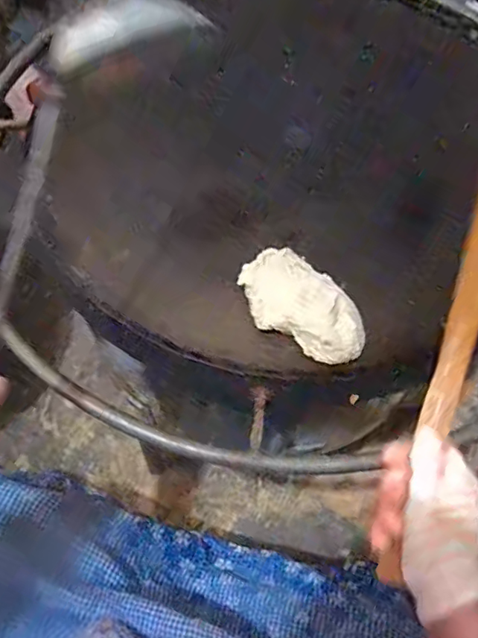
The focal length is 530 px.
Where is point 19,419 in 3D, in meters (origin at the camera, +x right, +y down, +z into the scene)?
(-0.450, 0.209, 1.027)

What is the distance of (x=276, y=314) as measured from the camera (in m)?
0.54

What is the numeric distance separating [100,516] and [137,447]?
0.38 metres

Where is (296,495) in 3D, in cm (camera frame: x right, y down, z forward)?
(11.1, 34.7, 98.8)

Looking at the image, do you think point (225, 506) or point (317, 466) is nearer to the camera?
point (317, 466)

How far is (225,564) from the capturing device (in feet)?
2.31

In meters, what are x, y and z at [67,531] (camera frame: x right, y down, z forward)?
(-0.201, 0.249, 0.568)

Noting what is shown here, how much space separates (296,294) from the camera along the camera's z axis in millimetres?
533

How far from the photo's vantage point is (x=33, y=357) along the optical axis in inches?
21.09

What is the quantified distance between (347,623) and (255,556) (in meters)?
0.20

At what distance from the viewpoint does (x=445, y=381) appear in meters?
0.44

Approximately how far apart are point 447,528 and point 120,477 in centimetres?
74.2

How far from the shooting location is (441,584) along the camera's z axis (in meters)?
0.35

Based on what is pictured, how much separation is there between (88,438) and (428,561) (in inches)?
31.84

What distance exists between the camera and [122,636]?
0.47 metres

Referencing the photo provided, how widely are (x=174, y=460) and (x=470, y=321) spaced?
678 mm

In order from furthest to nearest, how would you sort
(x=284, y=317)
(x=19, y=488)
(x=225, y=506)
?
(x=225, y=506)
(x=19, y=488)
(x=284, y=317)

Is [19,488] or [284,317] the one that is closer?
[284,317]

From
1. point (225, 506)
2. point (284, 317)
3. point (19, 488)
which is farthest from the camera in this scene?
point (225, 506)

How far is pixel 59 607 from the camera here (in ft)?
1.55

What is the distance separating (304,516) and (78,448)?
1.556ft

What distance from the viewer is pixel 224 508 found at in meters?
0.97

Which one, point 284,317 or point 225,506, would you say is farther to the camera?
point 225,506
